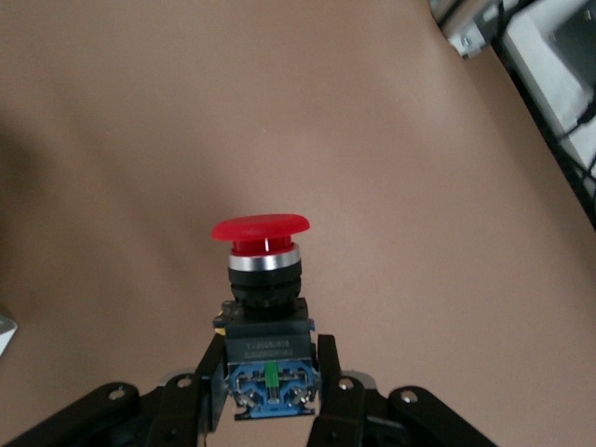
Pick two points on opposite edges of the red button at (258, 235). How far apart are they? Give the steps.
Actual span ≈ 3.5 cm
Opposite edges: (214, 239), (303, 231)
Apparent span = √((303 − 214)² + (239 − 231)²) = 89 px
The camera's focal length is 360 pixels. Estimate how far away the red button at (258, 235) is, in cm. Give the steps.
Distance from the camera = focal length × actual span ÷ apparent span = 360 × 3.5 ÷ 89 = 14.2 cm
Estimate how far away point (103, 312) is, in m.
0.38
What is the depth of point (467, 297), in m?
0.41
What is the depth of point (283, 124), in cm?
39.3
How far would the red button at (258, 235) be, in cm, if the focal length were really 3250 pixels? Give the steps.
Distance from the camera = focal length × actual span ÷ apparent span = 3250 × 3.5 ÷ 89 = 127.8 cm
